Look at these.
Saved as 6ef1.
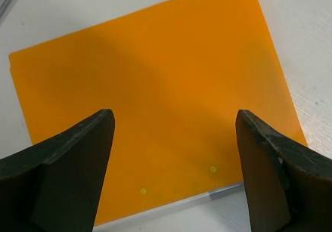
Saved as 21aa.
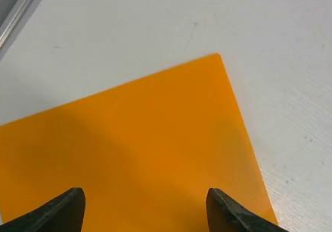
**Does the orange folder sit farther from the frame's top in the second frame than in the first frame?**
Yes.

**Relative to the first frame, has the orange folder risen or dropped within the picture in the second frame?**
Dropped.

